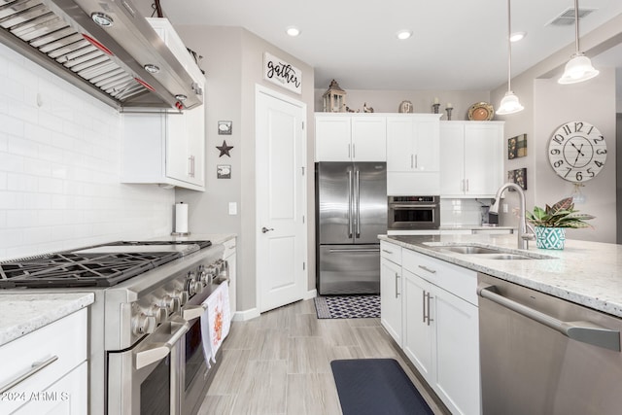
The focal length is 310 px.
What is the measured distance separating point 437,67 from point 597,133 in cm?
215

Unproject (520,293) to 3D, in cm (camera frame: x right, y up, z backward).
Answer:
(72, -29, -108)

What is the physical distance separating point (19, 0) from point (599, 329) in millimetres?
1912

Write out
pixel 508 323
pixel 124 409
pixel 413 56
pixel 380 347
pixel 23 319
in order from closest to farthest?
pixel 23 319, pixel 124 409, pixel 508 323, pixel 380 347, pixel 413 56

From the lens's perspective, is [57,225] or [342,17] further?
[342,17]

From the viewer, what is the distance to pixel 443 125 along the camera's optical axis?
4.66 metres

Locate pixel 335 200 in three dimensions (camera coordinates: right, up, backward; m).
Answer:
(0.32, 0.09, -4.06)

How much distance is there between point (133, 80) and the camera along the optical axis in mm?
1814

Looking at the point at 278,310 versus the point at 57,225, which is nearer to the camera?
the point at 57,225

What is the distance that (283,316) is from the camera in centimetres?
329

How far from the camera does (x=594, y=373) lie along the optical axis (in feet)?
2.66

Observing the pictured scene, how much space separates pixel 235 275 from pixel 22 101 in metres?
2.20

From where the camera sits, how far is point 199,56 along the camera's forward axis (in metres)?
3.14

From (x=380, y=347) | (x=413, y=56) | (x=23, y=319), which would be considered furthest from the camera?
(x=413, y=56)

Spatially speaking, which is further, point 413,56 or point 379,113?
point 379,113

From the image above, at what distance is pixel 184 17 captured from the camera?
9.96 ft

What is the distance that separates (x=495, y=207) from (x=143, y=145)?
2.28 m

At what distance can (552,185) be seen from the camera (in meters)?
4.02

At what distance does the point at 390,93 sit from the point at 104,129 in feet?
13.8

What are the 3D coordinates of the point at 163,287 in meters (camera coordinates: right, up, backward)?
(-0.52, -0.28, -1.10)

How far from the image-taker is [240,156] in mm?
3217

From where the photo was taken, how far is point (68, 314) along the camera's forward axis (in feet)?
2.44

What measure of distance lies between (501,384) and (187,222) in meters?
2.68
